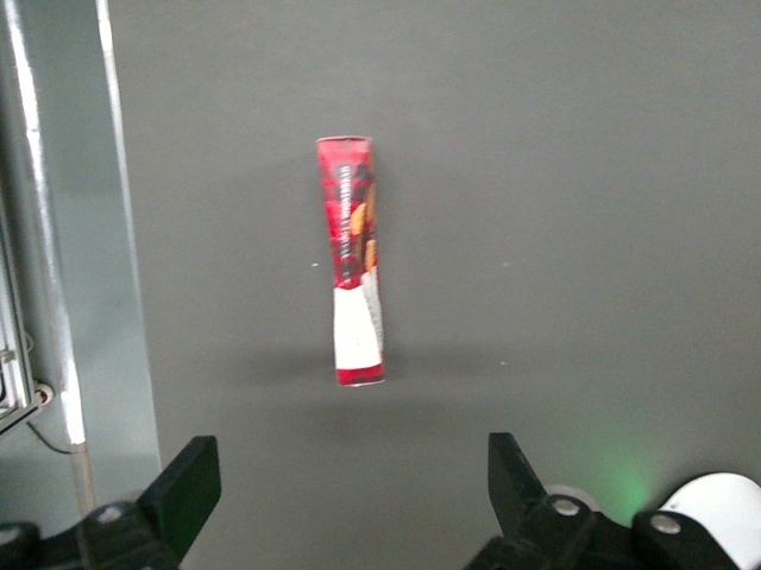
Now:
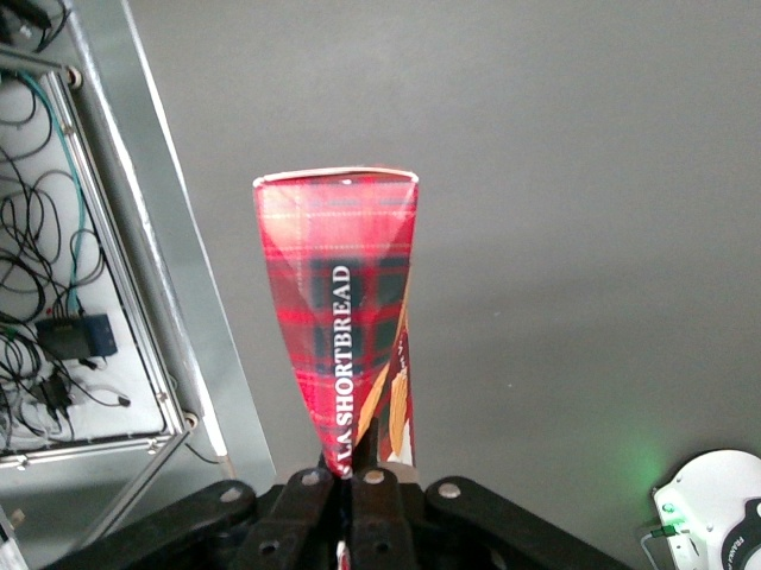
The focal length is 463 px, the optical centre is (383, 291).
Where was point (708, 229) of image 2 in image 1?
out of view
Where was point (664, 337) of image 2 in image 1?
[686, 328]
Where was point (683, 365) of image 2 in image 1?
[698, 365]
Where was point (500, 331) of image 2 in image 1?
[503, 290]
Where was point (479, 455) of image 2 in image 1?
[444, 452]
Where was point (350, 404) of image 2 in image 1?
moved
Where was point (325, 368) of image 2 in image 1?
moved
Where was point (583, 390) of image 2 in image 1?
[585, 381]
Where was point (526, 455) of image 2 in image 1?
hidden
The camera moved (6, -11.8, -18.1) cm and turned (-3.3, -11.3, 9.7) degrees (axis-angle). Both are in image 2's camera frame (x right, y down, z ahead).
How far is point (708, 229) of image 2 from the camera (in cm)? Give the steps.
Same point in image 1: out of view, so can't triangulate
Depth by eye ≈ 58.6 cm
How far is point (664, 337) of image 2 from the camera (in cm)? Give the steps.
Same point in image 1: (686, 328)
Lens distortion: small
Without the rotation = (686, 328) rotated by (3.3, 11.3, -9.7) degrees = (838, 236)
Disparity in x = 838 - 664 = 174 px
Pixels from centre = 838 - 383 = 455 px
Depth = (focal length * move right - pixels from centre * move ahead) / disparity = (463 * 6 - 455 * (-18.1)) / 174 = (2778 - (-8235.5)) / 174 = 11013.5 / 174 = 63.3 cm
